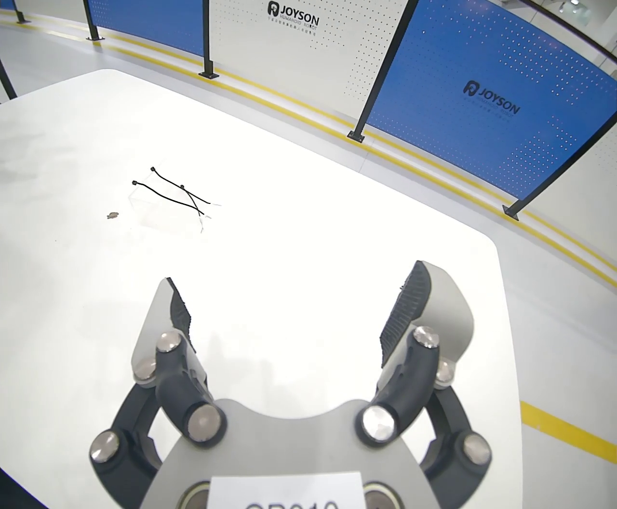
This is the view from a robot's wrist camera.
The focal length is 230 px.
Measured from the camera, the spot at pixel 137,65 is 1.69 m away.
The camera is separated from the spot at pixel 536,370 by 1.11 m.
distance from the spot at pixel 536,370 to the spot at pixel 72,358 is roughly 1.72 m
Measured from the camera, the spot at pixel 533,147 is 1.46 m away.
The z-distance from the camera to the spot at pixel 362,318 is 0.28 m.
